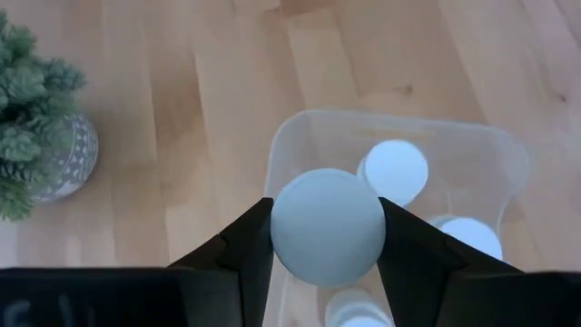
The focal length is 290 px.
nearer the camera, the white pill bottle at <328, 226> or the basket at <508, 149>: the white pill bottle
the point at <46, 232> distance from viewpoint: 0.259m
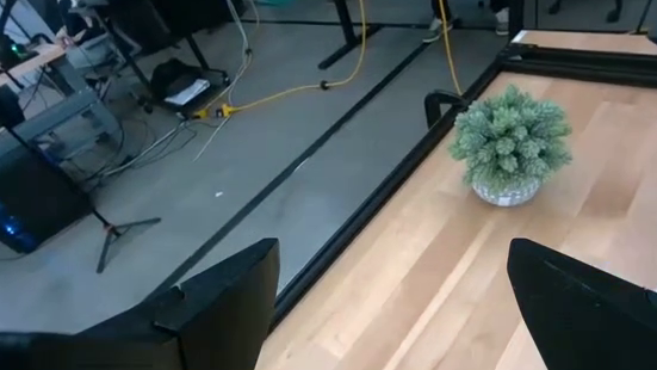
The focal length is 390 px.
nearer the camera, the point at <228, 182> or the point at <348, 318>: the point at <348, 318>
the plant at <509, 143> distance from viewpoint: 0.439m
